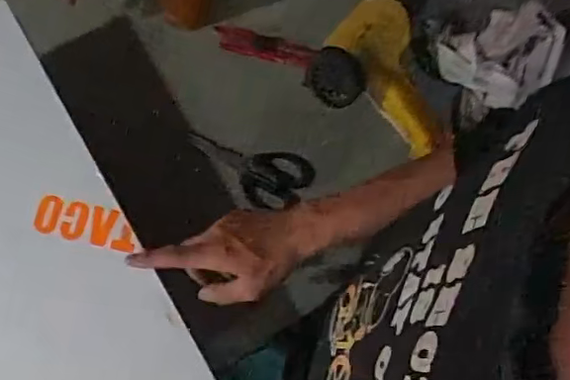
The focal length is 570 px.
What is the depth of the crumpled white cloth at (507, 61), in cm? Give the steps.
Edges: (432, 48), (564, 48)
Real span ≈ 16.3 cm
Span in the image = 564 - 432 = 132 px
Depth = focal length * real span / span in the image = 570 * 16.3 / 132 = 70.4 cm
